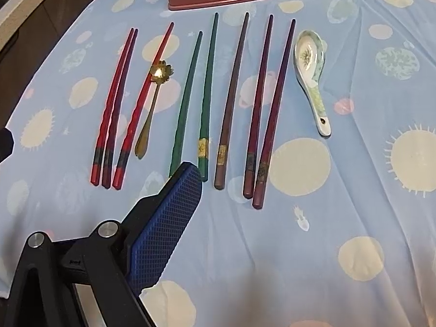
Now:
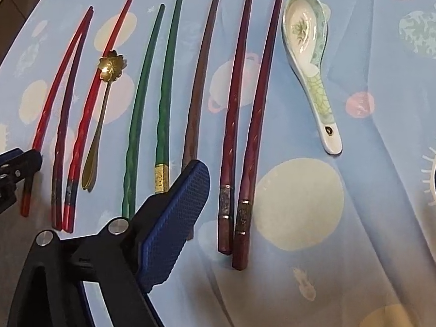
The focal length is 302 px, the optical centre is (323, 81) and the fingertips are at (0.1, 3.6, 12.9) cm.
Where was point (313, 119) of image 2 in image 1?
[312, 114]
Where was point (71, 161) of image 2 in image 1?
[124, 137]
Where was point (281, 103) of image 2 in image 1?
[290, 103]
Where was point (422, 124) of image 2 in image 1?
[386, 120]
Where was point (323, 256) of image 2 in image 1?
[315, 201]
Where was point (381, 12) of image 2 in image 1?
[363, 47]
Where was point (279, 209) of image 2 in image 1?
[285, 170]
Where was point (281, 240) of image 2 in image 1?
[286, 189]
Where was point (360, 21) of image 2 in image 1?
[347, 53]
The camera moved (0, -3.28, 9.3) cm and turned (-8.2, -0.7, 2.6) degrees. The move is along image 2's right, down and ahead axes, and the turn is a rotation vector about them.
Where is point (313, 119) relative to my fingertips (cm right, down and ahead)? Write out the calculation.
Same point in image 1: (312, 114)
Lens distortion: small
With the camera's turn undone = (312, 114) rotated by (8.2, 0.7, -2.6) degrees = (316, 71)
Parallax in y = 71 - 119 = -48 px
Pixels from centre = 71 - 81 = -10 px
Depth = (focal length × move down - pixels from centre × move ahead) / parallax = (302 × (-3.28) - (-10) × 9.3) / (-48) = (-990.56 - (-93)) / (-48) = -897.56 / (-48) = 18.7 cm
Right of the camera = (x - centre x) × depth / focal length = (313 - 323) × 18.7 / 302 = -0.6 cm
Down from the camera = (y - centre y) × depth / focal length = (119 - 81) × 18.7 / 302 = 2.4 cm
From the fingertips = (right, down, depth) - fingertips = (-0.6, 2.4, 18.7) - (0.1, 3.6, 12.9) = (-0.7, -1.2, 5.8) cm
Between the fingers? no
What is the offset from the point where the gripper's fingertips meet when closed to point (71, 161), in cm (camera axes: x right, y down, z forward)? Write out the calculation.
Same point in image 1: (124, 137)
Lens distortion: too large to triangulate
Estimated depth ≈ 16.6 cm
Right of the camera ≈ -19.6 cm
Down from the camera ≈ 6.2 cm
From the fingertips = (right, down, depth) - fingertips = (-19.6, 6.2, 16.6) - (0.1, 3.6, 12.9) = (-19.7, 2.6, 3.7) cm
Between the fingers? no
